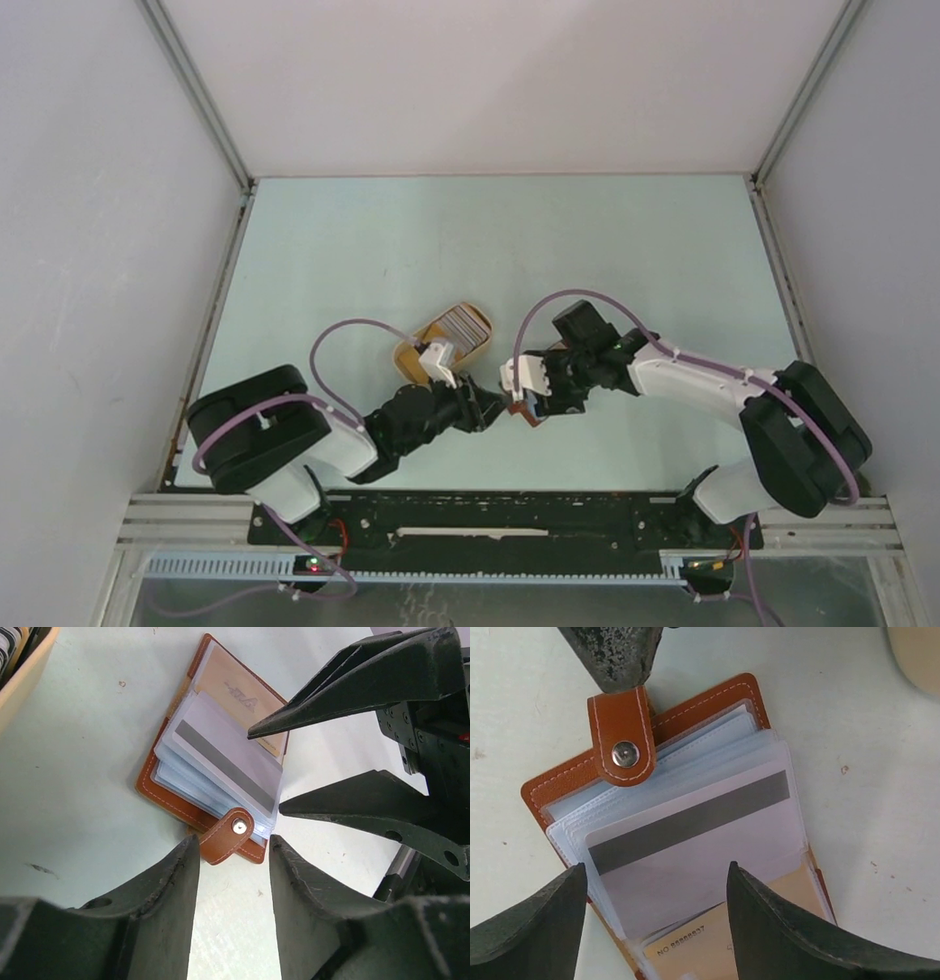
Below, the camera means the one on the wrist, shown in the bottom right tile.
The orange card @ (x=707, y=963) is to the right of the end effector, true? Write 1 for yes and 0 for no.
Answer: 1
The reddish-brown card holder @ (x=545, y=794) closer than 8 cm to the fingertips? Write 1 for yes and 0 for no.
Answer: 1
